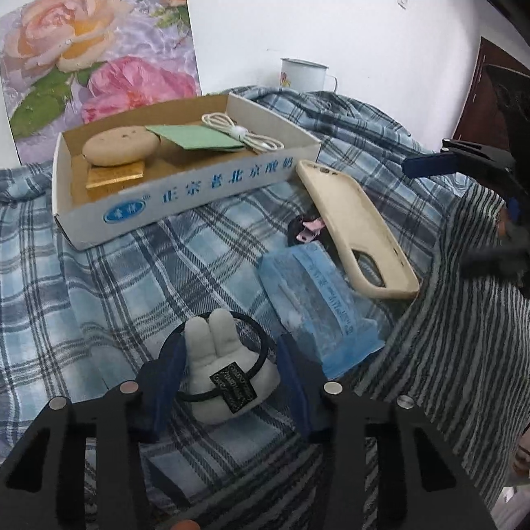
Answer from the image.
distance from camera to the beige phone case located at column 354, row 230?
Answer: 179 millimetres
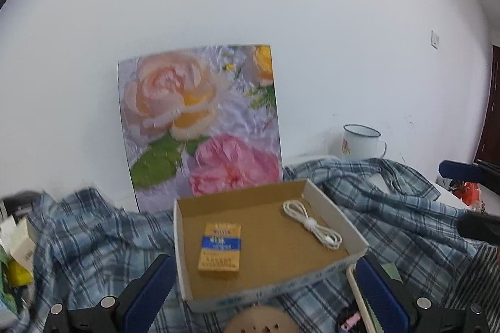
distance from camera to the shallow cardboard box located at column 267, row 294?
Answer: 233 millimetres
